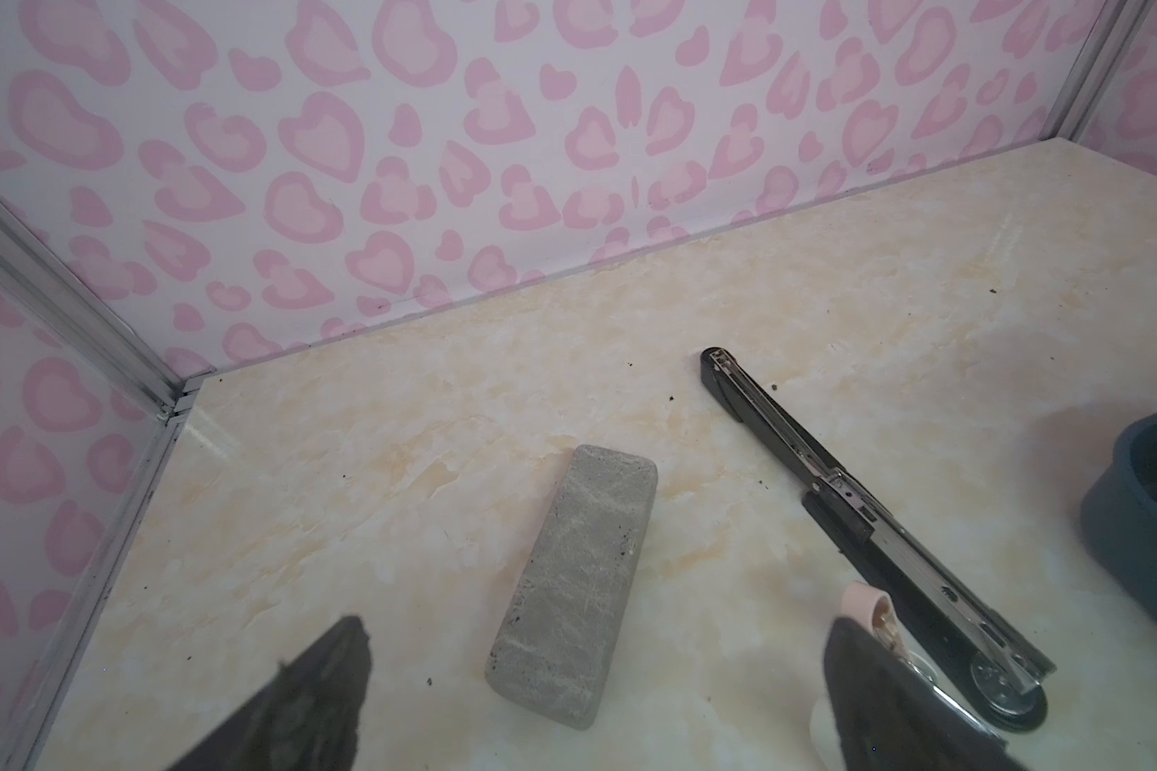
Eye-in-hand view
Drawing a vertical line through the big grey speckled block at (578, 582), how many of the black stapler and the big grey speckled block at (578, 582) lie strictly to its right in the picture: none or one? One
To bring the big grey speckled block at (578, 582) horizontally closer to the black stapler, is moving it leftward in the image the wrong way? Yes
